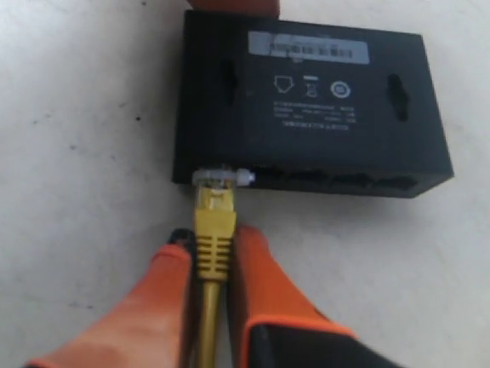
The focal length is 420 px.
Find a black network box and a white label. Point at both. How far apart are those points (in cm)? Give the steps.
Black network box: at (321, 108), depth ≈ 12.3 cm
White label: at (335, 50), depth ≈ 13.1 cm
Difference in the image plane ≈ 2.0 cm
Depth difference = 13.1 - 12.3 = 0.8 cm
Total distance = √(difference in the image plane² + depth difference²) = √(2.0² + 0.8²) = 2.2 cm
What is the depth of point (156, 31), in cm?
15.6
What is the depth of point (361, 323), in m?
0.14
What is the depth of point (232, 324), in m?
0.11
